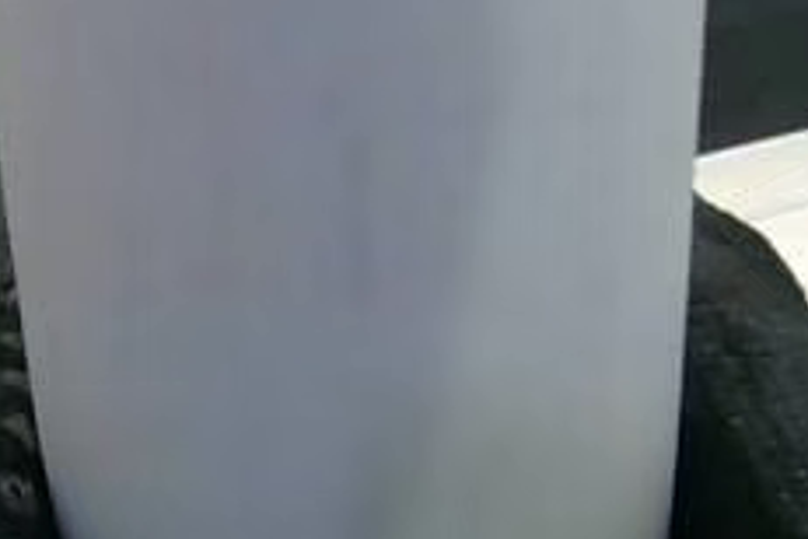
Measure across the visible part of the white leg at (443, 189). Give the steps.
True size ~ 3.0 cm
Endpoints: (8, 189), (687, 189)
Size in the image = 687 - 8 = 679 px
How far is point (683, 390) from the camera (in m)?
0.070
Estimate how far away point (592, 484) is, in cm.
6.2
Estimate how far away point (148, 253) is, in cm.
6.0
